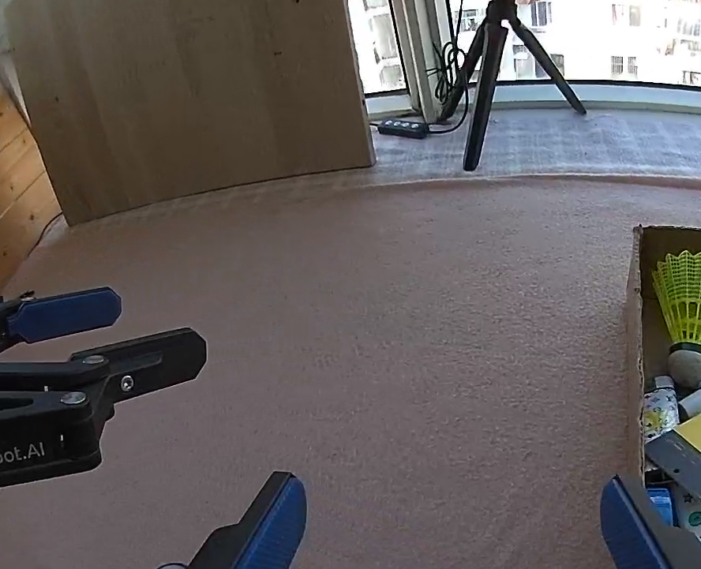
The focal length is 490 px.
[request] Depth reading at point (524, 181)? Say it as you would aloud.
[reply] forty-five centimetres
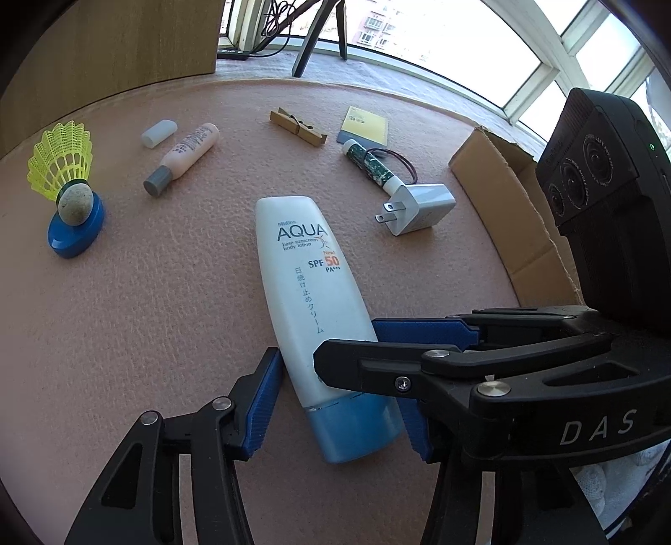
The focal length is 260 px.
[request] Depth reading at point (280, 84)? Say it as you would aloud.
[reply] twenty-four centimetres
